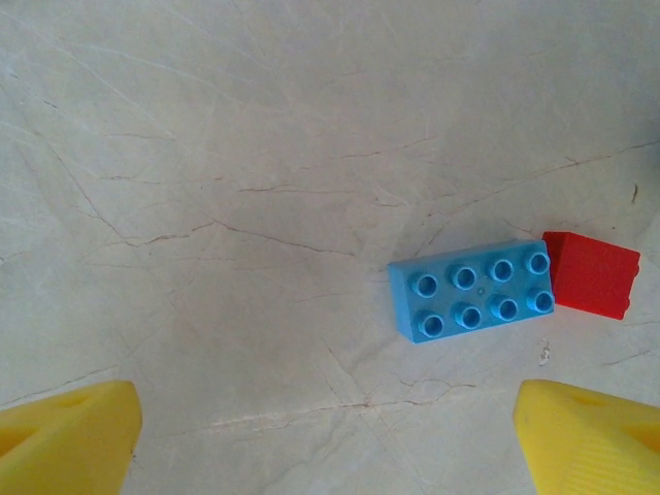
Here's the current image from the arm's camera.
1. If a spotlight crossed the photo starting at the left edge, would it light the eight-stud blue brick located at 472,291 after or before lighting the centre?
after
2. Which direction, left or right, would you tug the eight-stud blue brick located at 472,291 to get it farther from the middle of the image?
right
